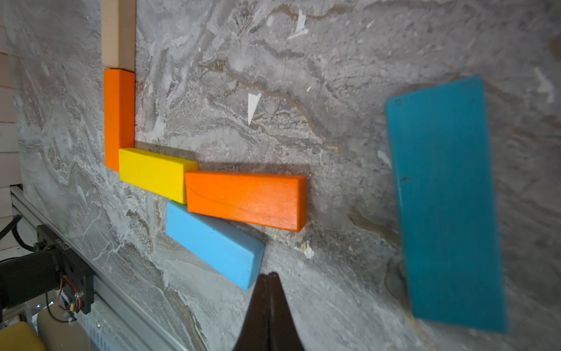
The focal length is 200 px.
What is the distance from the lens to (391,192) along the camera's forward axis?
3.84 inches

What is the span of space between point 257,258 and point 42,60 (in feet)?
1.38

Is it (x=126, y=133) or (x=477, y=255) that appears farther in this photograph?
(x=126, y=133)

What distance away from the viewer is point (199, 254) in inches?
5.84

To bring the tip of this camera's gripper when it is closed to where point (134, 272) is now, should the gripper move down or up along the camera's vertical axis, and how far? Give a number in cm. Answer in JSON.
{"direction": "down", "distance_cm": 5.6}

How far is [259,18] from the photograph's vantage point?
12.0 centimetres

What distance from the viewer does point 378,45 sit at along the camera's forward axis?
93 millimetres

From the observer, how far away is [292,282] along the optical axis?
130 mm

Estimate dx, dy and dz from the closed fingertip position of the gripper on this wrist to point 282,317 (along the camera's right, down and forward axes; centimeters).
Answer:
(0.4, -0.5, -2.9)

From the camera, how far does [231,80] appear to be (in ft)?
0.44

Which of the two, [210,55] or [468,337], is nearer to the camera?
[468,337]

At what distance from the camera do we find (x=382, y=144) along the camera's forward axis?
0.318ft

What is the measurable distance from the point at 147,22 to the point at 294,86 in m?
0.15

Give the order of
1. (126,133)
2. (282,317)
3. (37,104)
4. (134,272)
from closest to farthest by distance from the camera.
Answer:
1. (282,317)
2. (126,133)
3. (134,272)
4. (37,104)

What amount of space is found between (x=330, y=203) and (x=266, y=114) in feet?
0.21

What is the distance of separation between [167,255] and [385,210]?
0.19 meters

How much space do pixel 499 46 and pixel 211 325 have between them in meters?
0.24

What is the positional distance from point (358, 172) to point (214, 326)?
17.0 cm

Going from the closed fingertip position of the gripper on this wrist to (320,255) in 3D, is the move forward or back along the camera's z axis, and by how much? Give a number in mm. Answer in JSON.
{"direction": "forward", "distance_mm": 24}

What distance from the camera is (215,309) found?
0.550 ft

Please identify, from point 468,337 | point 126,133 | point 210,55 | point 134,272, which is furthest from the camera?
point 134,272

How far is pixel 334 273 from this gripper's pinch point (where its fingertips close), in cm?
4.3

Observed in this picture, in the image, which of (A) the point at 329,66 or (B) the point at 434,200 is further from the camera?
(A) the point at 329,66

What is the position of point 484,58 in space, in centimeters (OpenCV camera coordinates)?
(8.6, -4.2, 7.8)

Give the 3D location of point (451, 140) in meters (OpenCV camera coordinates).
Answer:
(0.069, -0.012, 0.074)

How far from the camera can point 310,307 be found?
4.93 inches

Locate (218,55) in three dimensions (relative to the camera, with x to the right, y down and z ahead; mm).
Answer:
(-35, -77, 138)
